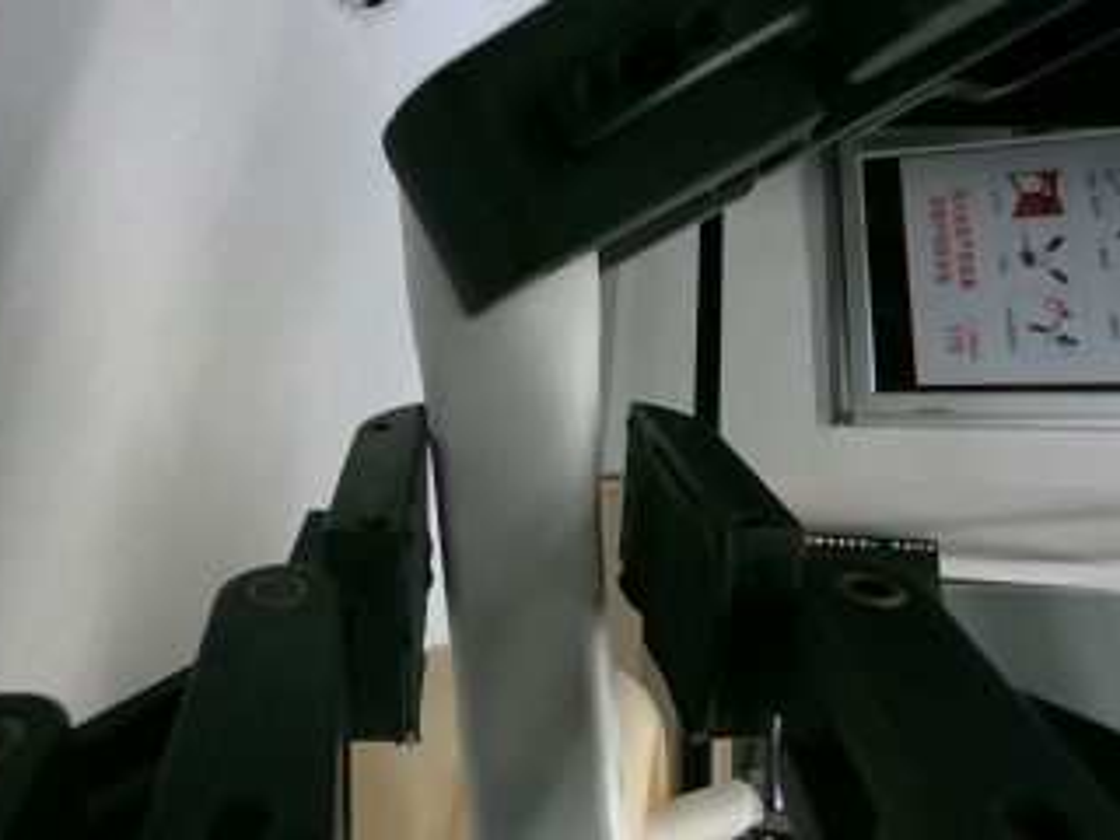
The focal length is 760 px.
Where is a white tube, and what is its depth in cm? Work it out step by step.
Location: (509, 358)
Opposite edges: (443, 525), (597, 516)
Apparent size = sqrt((597 - 443)^2 + (525 - 516)^2) = 154 px
Physical size: about 1.8 cm
Depth = focal length * physical size / apparent size = 760 * 1.8 / 154 = 8.9 cm
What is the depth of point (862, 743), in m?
0.055
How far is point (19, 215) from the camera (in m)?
0.127
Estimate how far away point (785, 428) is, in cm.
143.5
